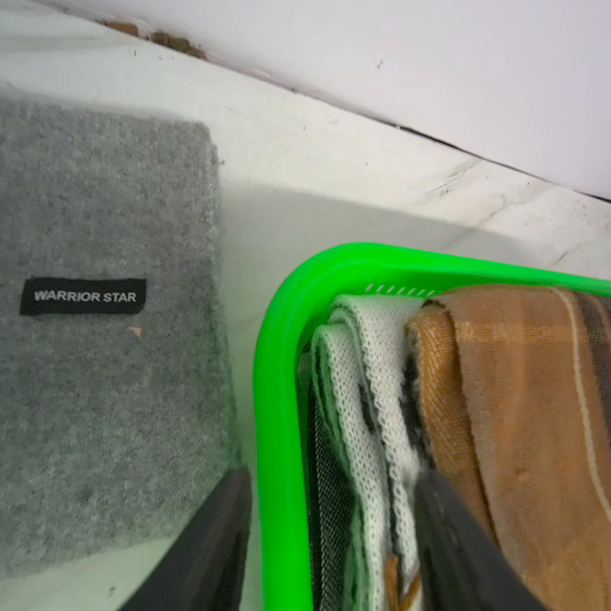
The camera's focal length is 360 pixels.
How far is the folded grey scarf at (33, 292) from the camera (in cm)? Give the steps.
Actual size: about 21.2 cm
Edge pixels: (33, 102), (33, 571)
Size in the image = 571 - 102 = 469 px
Depth = focal length * actual size / size in the image = 360 * 21.2 / 469 = 16.3 cm
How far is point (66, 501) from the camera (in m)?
0.147
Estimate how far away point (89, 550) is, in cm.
14.6
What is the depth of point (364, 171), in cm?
34.6
